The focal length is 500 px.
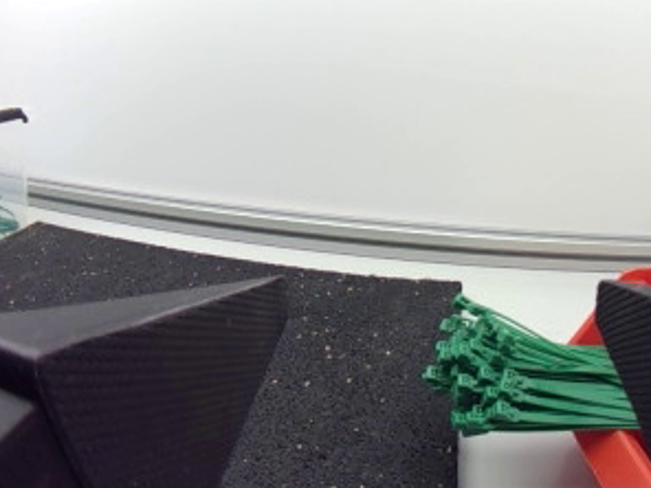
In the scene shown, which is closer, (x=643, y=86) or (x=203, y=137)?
(x=643, y=86)

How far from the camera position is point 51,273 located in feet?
1.705

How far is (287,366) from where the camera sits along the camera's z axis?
1.284 feet

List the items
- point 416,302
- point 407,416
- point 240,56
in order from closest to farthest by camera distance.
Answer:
point 407,416, point 416,302, point 240,56

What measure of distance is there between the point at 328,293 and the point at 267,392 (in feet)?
0.547

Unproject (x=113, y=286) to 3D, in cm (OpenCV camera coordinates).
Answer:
(-23.0, 5.2, 50.4)

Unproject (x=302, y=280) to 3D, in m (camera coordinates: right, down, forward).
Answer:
(-0.025, 0.039, 0.533)

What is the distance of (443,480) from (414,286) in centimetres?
26.5

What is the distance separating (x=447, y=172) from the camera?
0.610m

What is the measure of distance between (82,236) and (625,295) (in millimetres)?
668

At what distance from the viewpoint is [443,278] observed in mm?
568

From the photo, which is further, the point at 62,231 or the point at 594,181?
the point at 62,231

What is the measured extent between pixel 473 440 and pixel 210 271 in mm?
340

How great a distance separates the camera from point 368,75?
593mm

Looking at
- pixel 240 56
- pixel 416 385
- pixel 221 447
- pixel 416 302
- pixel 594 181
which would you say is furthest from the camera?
pixel 240 56

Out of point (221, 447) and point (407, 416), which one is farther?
point (407, 416)

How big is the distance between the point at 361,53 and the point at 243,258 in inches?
11.52

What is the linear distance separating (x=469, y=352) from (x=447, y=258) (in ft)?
1.210

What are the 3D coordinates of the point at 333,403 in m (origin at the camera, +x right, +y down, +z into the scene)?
(0.001, 0.114, 0.347)

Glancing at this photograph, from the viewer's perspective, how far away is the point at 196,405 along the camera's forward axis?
0.279ft

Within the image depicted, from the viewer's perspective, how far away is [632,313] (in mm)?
87

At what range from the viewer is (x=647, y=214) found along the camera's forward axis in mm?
557

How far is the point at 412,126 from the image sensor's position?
0.601m
